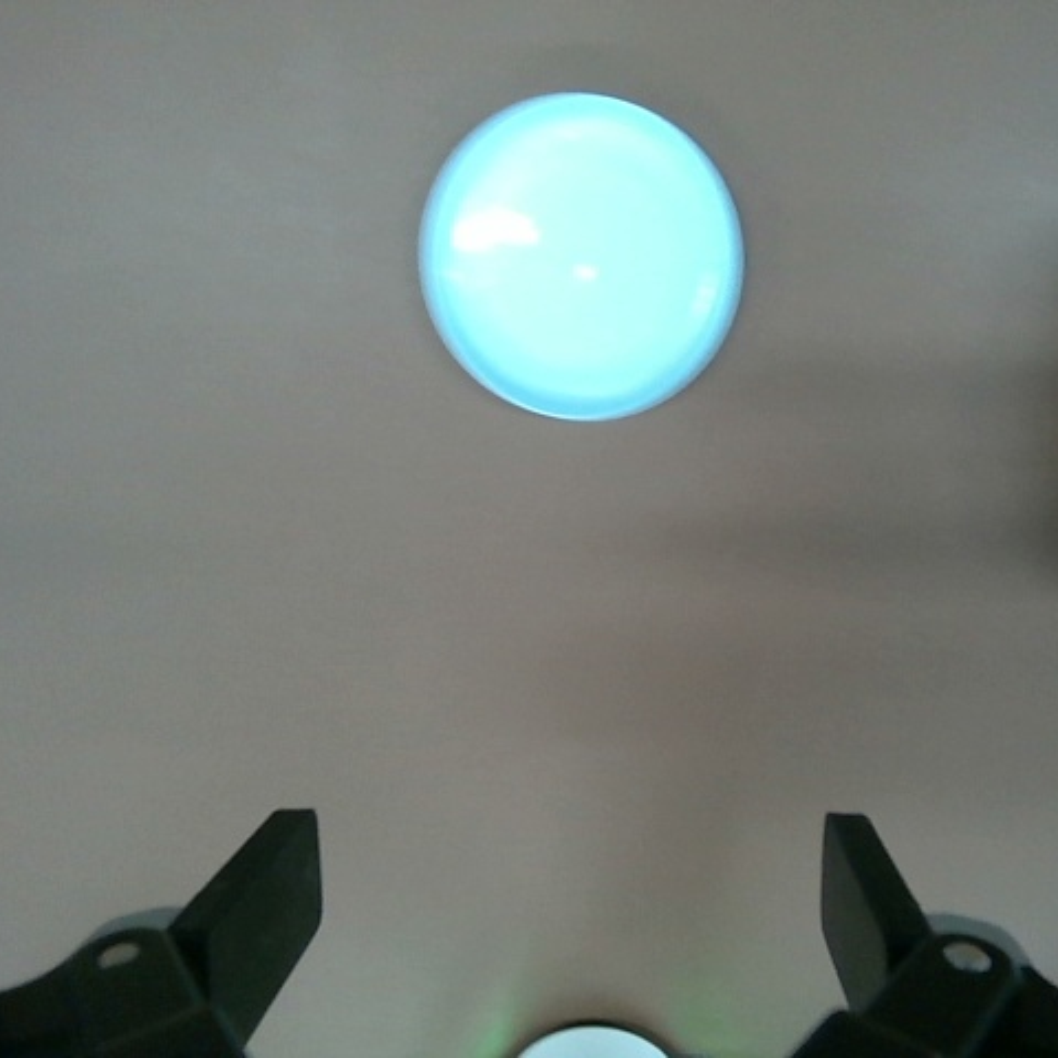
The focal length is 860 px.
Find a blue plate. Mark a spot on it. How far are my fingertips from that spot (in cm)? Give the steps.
Where the fingertips would meet: pixel (570, 861), depth ≈ 16.4 cm
Blue plate: pixel (578, 252), depth ≈ 52.0 cm
Ahead = object depth - fingertip depth = 52.0 - 16.4 = 35.6 cm
Right of the fingertips ≈ -1.7 cm
Down from the fingertips ≈ -23.7 cm
Total distance = √(ahead² + right² + down²) = √(35.6² + (-1.7)² + (-23.7)²) = 42.8 cm
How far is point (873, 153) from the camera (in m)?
0.51
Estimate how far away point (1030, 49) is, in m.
0.50
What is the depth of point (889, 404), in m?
0.55
